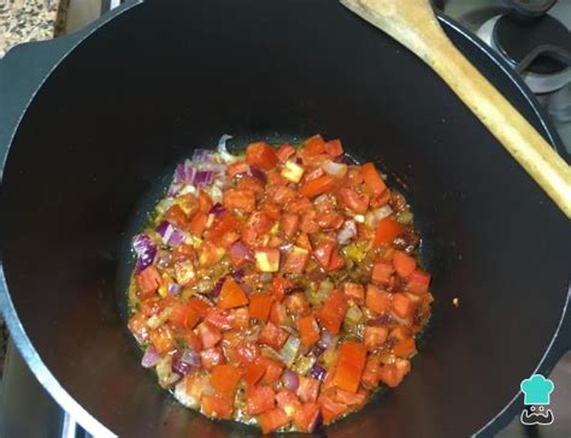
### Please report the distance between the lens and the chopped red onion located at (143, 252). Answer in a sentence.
The camera depth at the chopped red onion located at (143, 252) is 60.9 centimetres.

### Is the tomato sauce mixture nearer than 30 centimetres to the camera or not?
no

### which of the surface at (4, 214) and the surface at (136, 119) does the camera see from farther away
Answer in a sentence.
Between the surface at (4, 214) and the surface at (136, 119), the one lying at greater depth is the surface at (136, 119).

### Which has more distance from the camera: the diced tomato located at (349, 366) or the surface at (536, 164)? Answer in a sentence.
Of the surface at (536, 164) and the diced tomato located at (349, 366), the more distant from the viewpoint is the diced tomato located at (349, 366).

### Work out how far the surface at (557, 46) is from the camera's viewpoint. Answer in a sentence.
Seen from the camera, the surface at (557, 46) lies at a depth of 57.6 centimetres.

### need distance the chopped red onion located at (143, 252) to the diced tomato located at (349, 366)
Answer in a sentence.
The distance separating the chopped red onion located at (143, 252) and the diced tomato located at (349, 366) is roughly 14.7 centimetres.

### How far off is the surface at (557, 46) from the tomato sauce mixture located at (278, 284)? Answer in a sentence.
The segment joining the tomato sauce mixture located at (278, 284) and the surface at (557, 46) has a length of 21.6 centimetres.

